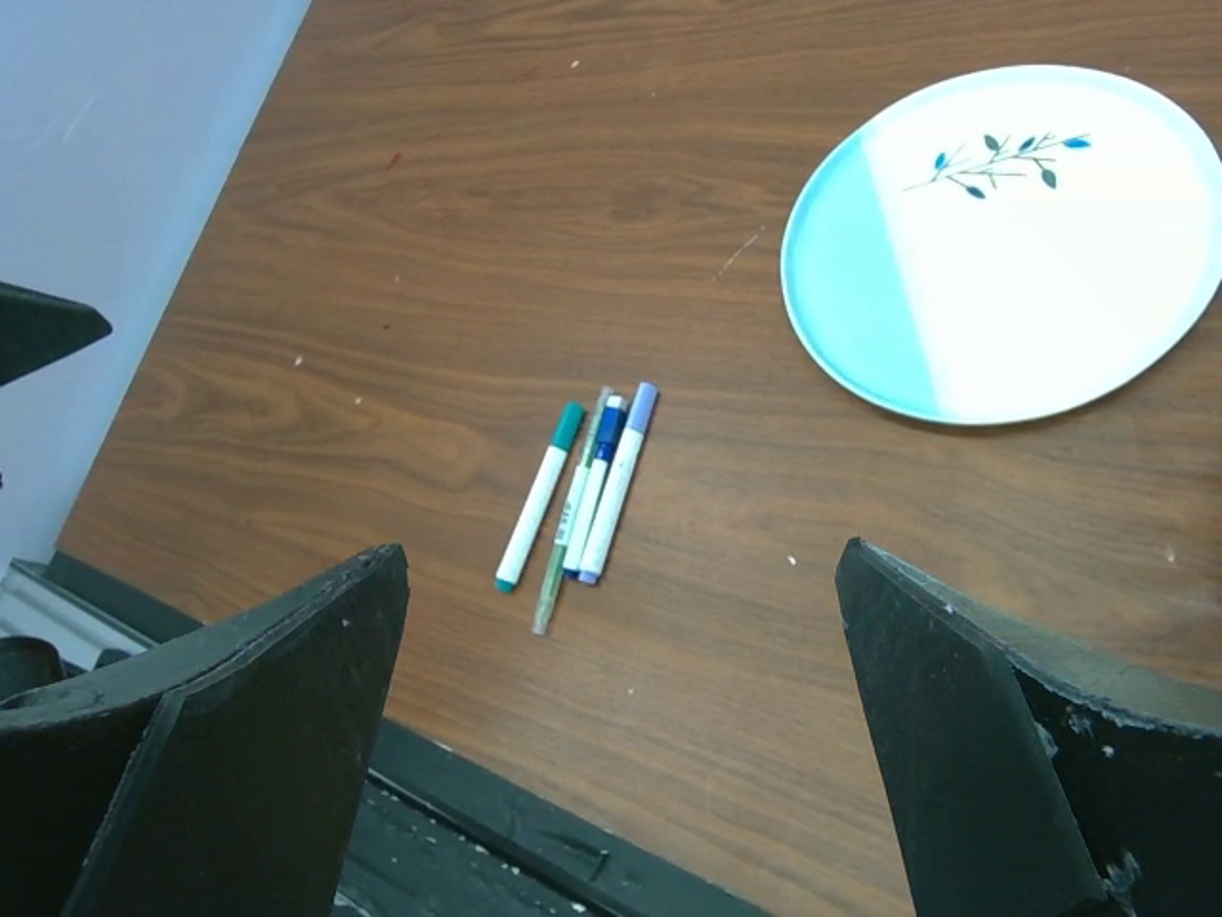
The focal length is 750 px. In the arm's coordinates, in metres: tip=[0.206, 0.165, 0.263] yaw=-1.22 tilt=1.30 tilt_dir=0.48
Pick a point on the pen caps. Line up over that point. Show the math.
Pen caps: at (566, 425)
Going straight down, the gripper lands at: (851, 687)
Gap right in the picture ≈ -0.151 m
Gap up in the picture ≈ 0.163 m
Picture right, in the arm's axes = (cos(yaw), sin(yaw)) = (cos(-1.22), sin(-1.22)) = (0.344, -0.939)
Picture up, in the arm's axes = (-sin(yaw), cos(yaw)) = (0.939, 0.344)
Move = gap right × picture right + gap up × picture up = -0.151 × (0.344, -0.939) + 0.163 × (0.939, 0.344) = (0.101, 0.198) m
Target = tip + move = (0.206, 0.165) + (0.101, 0.198) = (0.307, 0.363) m
Length of the move = √(0.101² + 0.198²) = 0.222 m
Lined up before the move (within 0.02 m)? 0.222 ≥ 0.02, so no
